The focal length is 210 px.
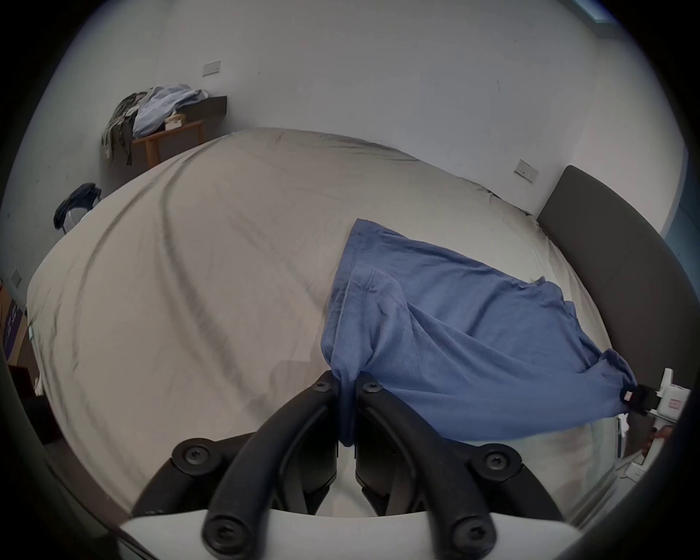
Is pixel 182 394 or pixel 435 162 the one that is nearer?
pixel 182 394

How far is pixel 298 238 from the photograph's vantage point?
32.8 centimetres

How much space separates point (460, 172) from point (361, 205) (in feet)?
3.186

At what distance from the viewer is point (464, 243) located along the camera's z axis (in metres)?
0.447

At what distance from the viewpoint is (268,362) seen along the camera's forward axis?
0.627ft

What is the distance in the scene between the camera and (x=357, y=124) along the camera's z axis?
0.960 metres

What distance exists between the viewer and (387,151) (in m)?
0.938

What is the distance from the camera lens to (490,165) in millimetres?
924

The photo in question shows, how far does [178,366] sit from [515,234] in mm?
1001

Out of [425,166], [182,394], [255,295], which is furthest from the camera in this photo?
[425,166]

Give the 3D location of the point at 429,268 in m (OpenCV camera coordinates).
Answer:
(0.127, -0.020, 0.317)

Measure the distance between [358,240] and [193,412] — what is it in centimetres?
32.6

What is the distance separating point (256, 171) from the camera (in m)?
0.491

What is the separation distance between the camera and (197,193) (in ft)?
1.229

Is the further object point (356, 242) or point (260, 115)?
point (260, 115)

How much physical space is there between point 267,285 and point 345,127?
1.153 m

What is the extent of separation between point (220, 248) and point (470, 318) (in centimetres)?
38.5

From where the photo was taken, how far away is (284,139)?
0.794m

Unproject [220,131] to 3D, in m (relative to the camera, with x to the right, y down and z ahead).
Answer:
(-0.942, -1.086, 1.045)

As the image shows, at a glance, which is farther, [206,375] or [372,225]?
[372,225]

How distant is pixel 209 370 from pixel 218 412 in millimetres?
45

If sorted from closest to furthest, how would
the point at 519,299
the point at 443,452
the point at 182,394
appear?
1. the point at 443,452
2. the point at 182,394
3. the point at 519,299

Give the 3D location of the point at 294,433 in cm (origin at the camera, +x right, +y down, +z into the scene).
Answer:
(-1.9, 5.1, 5.6)
